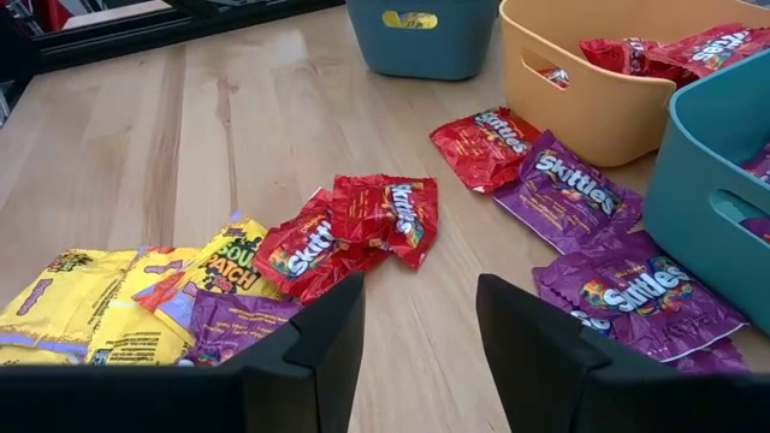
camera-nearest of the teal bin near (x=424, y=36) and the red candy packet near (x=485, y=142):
The red candy packet
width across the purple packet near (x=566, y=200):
7.2cm
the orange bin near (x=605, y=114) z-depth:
23.6cm
